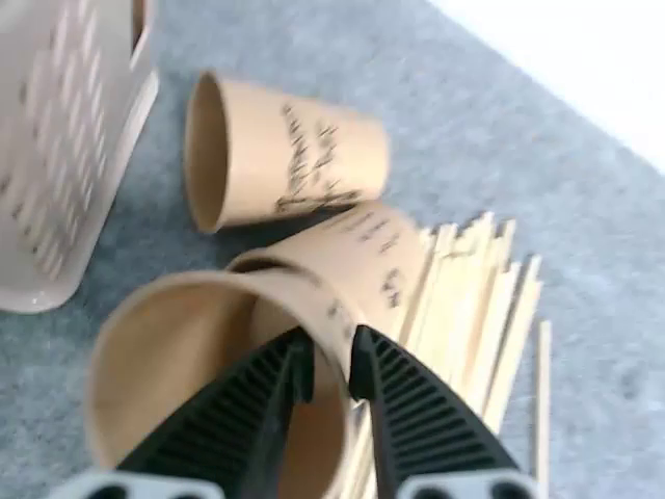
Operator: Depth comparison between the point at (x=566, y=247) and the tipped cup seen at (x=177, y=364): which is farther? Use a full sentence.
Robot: Between the point at (x=566, y=247) and the tipped cup seen at (x=177, y=364), the one lying at greater depth is the point at (x=566, y=247).
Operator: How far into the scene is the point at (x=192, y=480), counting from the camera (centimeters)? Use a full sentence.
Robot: Relative to the camera, the point at (x=192, y=480) sits at a depth of 7.6cm.
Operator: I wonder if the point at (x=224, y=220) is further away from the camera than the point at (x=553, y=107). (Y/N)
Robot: N.
